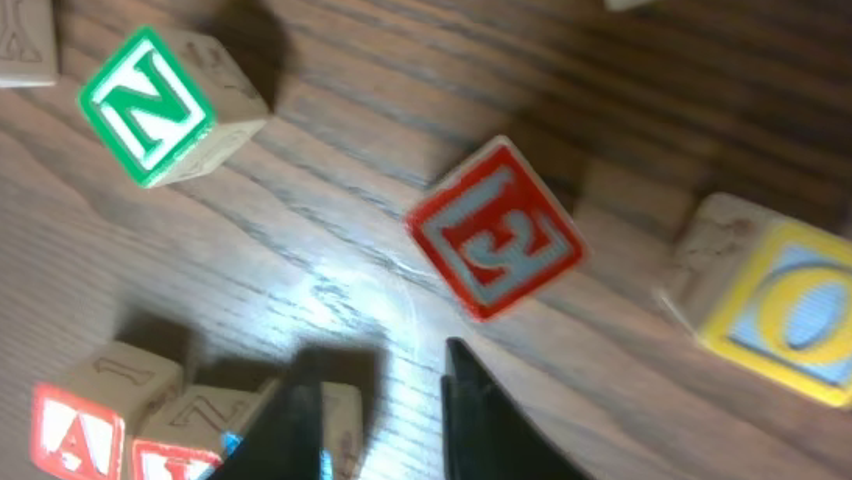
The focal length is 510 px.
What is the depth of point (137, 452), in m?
0.142
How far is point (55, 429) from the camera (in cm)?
14.8
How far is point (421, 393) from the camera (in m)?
0.151
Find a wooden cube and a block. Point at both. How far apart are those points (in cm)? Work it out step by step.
Wooden cube: pixel (770, 279), depth ≈ 9.6 cm
Block: pixel (496, 236), depth ≈ 10.6 cm
Difference in the image plane ≈ 5.1 cm
Depth difference = 10.6 − 9.6 = 1.0 cm
Total distance = √(difference in the image plane² + depth difference²) = √(5.1² + 1.0²) = 5.2 cm
